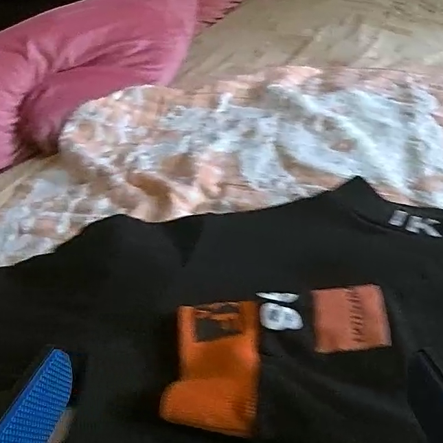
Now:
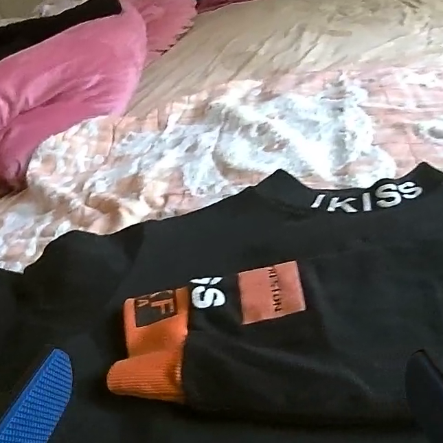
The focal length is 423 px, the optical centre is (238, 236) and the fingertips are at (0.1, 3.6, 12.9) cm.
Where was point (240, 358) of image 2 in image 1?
[314, 394]
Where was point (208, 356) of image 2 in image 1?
[282, 390]
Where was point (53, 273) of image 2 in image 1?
[92, 261]
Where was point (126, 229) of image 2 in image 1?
[179, 220]
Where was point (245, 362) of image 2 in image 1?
[320, 400]
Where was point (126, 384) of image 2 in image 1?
[184, 412]
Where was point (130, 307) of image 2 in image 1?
[186, 317]
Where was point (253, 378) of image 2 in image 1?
[330, 419]
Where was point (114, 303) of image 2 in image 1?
[163, 307]
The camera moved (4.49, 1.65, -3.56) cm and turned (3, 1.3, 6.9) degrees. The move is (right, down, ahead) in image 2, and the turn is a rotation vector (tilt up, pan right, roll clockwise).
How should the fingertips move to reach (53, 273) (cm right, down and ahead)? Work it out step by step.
Match in image 1: (92, 261)
Lens distortion: too large to triangulate
Depth ≈ 33.3 cm
Right of the camera ≈ -15.6 cm
Down from the camera ≈ 3.1 cm
Offset = (right, down, depth) - fingertips = (-15.6, 3.1, 33.3) - (0.1, 3.6, 12.9) = (-15.7, -0.5, 20.4) cm
Is that point where the fingertips would close? no
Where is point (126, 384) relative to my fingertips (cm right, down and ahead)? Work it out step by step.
Match in image 1: (184, 412)
Lens distortion: too large to triangulate
Depth ≈ 23.1 cm
Right of the camera ≈ -6.6 cm
Down from the camera ≈ 8.7 cm
Offset = (right, down, depth) - fingertips = (-6.6, 8.7, 23.1) - (0.1, 3.6, 12.9) = (-6.7, 5.1, 10.2) cm
Is that point where the fingertips would close? no
